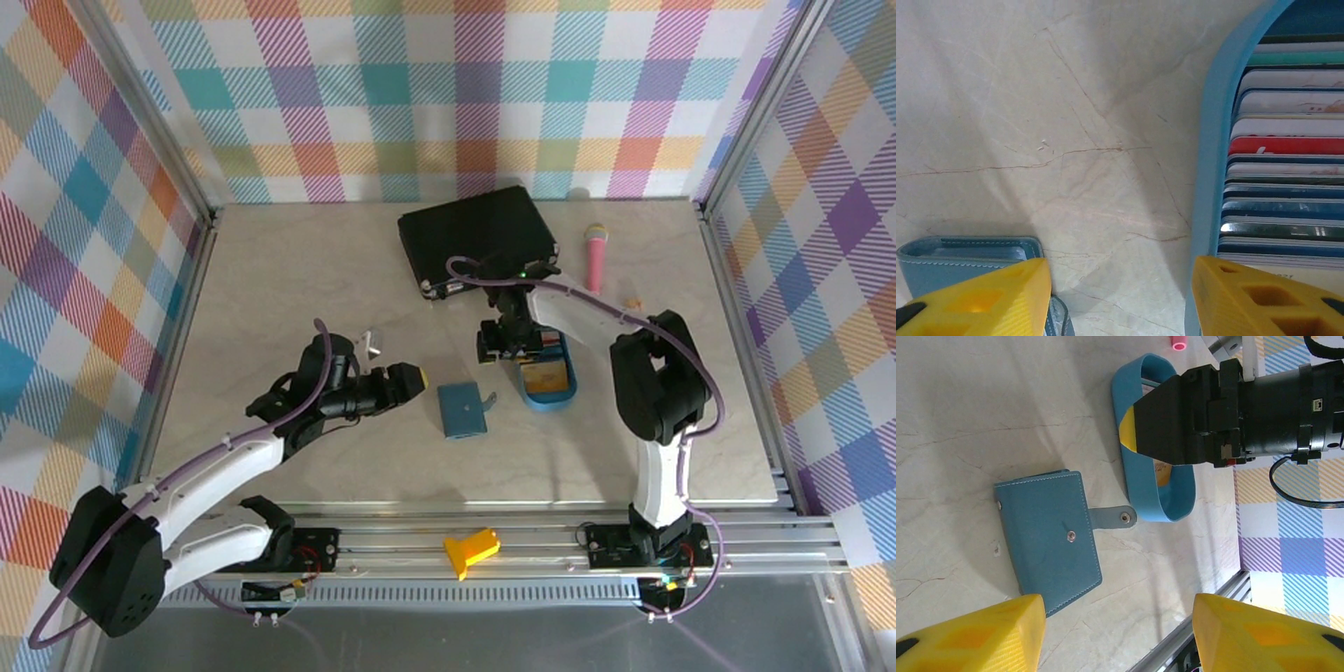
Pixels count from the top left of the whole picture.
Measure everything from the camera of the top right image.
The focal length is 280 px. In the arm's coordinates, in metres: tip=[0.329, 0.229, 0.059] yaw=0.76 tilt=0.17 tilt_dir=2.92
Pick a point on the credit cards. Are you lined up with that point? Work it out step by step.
Credit cards: at (1288, 175)
Going straight down, the gripper lands at: (1129, 210)
Offset right in the picture ≈ 0.055 m
Offset up in the picture ≈ 0.030 m
Picture right, in the arm's axes = (cos(yaw), sin(yaw)) = (cos(0.76), sin(0.76)) = (0.725, 0.689)
Picture up, in the arm's axes = (-sin(yaw), cos(yaw)) = (-0.689, 0.725)
Move = offset right × picture right + offset up × picture up = 0.055 × (0.725, 0.689) + 0.030 × (-0.689, 0.725) = (0.019, 0.060) m
Goal = tip + move = (0.329, 0.229) + (0.019, 0.060) = (0.348, 0.289) m
Distance to move = √(0.019² + 0.060²) = 0.063 m
Lined up (within 0.02 m)? 0.063 ≥ 0.02, so no
